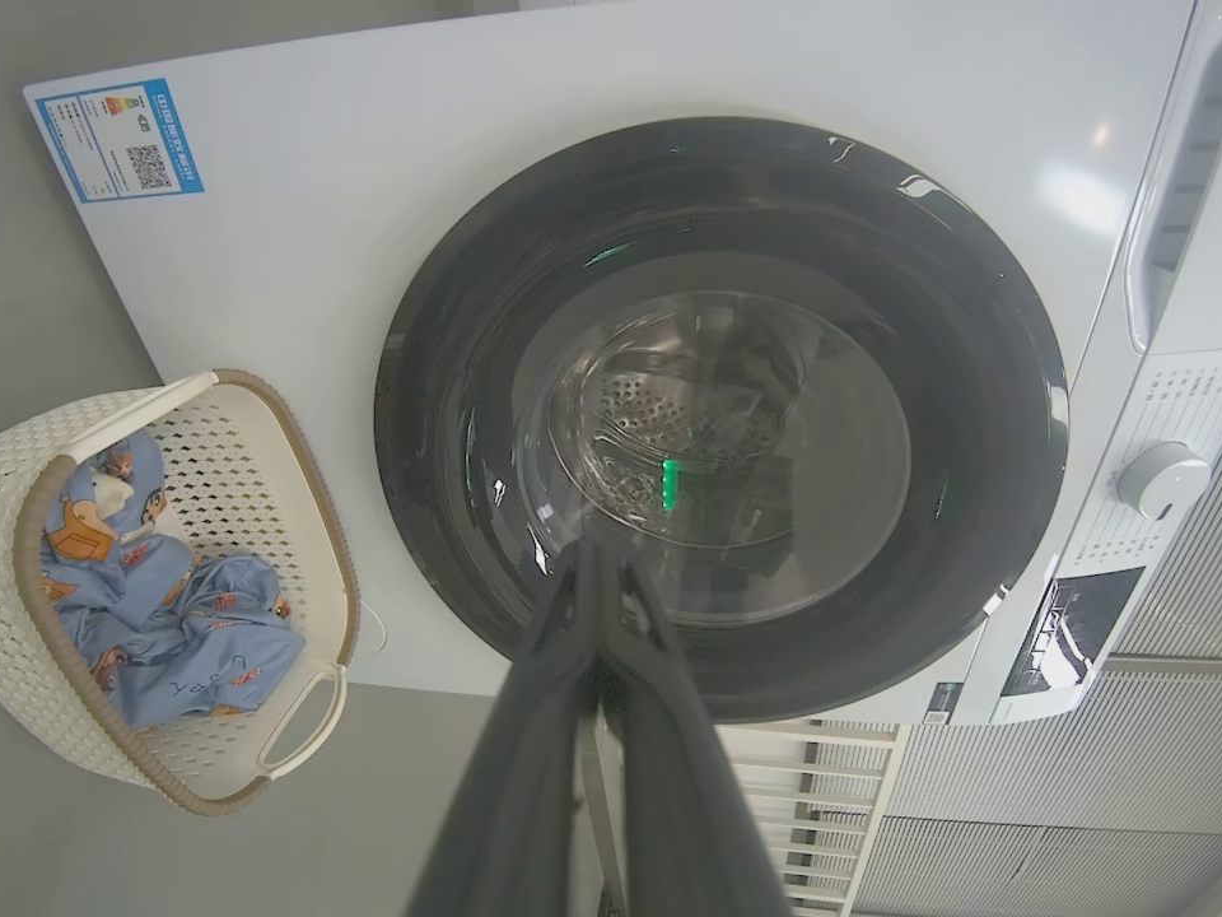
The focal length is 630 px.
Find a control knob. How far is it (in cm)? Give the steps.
Pixel: (1161, 478)
Edge pixels: (1136, 511), (1190, 448)
Size in pixels = sqrt((1190 - 1136)^2 + (511 - 448)^2) = 83 px
Real size ≈ 5.1 cm
Distance = focal length * real size / size in pixels = 630 * 5.1 / 83 = 38.7 cm
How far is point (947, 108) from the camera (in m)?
0.31
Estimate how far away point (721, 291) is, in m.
0.39
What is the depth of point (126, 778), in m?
0.40
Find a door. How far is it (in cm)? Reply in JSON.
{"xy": [718, 420], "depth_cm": 48.1}
